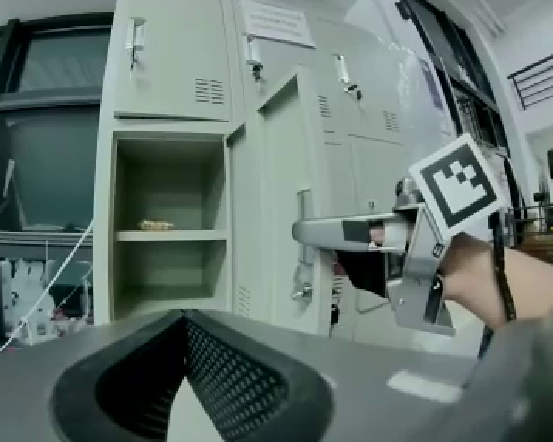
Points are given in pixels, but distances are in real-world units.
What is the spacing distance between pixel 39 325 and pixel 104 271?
142.7 centimetres

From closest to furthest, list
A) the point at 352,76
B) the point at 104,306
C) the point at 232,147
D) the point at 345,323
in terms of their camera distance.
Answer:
the point at 104,306 → the point at 232,147 → the point at 345,323 → the point at 352,76

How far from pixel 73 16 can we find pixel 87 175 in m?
1.14

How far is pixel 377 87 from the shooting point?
72.4cm

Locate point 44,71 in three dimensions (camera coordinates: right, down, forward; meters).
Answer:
(-1.372, -0.969, 0.790)

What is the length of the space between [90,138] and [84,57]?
0.62 m

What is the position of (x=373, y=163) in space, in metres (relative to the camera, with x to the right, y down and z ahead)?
(0.276, -0.156, 0.670)

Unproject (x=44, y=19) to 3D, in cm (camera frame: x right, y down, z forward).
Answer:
(-136.8, -136.1, 66.9)

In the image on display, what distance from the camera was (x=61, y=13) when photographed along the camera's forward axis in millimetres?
707

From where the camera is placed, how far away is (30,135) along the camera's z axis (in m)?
0.76

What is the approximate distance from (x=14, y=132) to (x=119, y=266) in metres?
1.26

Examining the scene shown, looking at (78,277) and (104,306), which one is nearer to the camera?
(104,306)

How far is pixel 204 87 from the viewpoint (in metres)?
0.45

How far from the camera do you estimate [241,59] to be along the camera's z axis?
1.645 feet

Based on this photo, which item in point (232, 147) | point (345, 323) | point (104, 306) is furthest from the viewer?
point (345, 323)

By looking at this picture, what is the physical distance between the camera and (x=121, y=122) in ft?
1.22

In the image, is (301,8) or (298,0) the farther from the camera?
(298,0)

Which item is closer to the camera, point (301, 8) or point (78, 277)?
point (301, 8)

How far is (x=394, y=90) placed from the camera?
0.77 m

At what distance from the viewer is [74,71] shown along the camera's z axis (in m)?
0.90

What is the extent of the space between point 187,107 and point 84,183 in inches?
38.74

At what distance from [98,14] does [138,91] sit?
4.640ft

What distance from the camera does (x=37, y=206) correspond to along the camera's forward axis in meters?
0.83
